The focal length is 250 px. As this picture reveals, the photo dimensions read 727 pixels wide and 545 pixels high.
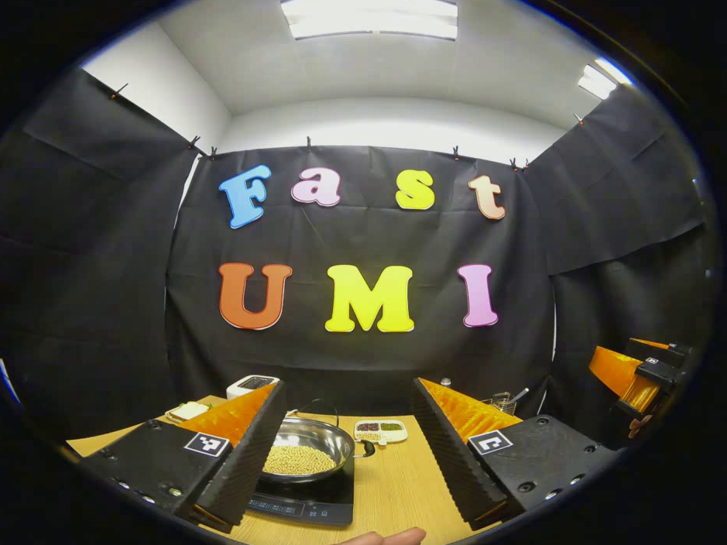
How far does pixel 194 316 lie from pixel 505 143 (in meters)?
2.439

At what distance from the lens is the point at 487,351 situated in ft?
2.958

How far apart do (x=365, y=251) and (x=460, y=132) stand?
57.65 inches

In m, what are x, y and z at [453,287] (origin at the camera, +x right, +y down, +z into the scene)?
(0.381, 0.071, 0.999)

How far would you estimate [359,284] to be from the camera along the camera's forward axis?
1.004 meters

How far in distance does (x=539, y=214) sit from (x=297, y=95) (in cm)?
227.2

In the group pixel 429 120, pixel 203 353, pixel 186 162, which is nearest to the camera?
pixel 203 353

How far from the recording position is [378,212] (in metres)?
1.083

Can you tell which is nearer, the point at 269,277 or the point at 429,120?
the point at 269,277

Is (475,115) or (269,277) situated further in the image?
(475,115)

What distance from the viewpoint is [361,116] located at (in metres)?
1.609

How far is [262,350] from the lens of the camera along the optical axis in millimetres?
883

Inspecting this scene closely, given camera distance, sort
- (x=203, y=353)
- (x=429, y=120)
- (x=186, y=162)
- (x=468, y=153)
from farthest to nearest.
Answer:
(x=429, y=120), (x=468, y=153), (x=186, y=162), (x=203, y=353)

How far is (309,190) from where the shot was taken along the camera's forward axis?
1070 mm

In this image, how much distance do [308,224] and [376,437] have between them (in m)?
0.946

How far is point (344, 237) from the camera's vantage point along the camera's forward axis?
104.3 cm

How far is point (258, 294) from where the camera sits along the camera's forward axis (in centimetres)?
93.6

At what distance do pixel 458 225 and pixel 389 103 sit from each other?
5.174 ft

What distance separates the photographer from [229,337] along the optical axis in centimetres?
86.6

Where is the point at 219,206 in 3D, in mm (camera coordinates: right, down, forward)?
(-680, -363, 998)

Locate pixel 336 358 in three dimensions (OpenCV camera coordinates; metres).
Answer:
(-0.103, 0.380, 0.903)

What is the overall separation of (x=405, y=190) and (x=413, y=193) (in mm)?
41

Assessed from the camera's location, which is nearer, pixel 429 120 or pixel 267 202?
pixel 267 202
